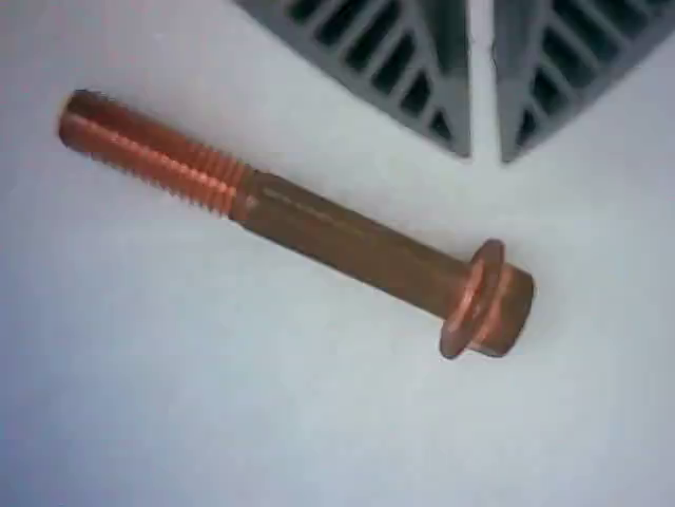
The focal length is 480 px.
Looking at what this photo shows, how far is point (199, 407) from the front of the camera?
0.161 m

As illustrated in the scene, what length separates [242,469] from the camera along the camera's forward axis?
15.2 cm

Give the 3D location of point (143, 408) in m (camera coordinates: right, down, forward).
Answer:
(-0.066, 0.053, 0.164)

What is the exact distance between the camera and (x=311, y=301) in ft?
0.551

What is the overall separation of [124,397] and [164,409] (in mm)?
15

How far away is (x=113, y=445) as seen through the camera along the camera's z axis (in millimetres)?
161

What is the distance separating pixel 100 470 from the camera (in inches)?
6.23

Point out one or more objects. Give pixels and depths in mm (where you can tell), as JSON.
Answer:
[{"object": "copper bolt", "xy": [296, 216]}, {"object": "white sheet", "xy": [211, 421], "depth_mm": 159}]

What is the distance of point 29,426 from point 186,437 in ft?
0.190

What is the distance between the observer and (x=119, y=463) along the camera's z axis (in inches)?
6.24

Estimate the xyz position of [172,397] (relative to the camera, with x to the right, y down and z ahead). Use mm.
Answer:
(-56, 49, 164)

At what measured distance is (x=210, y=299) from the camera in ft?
0.568

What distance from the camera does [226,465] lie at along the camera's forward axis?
6.04 inches
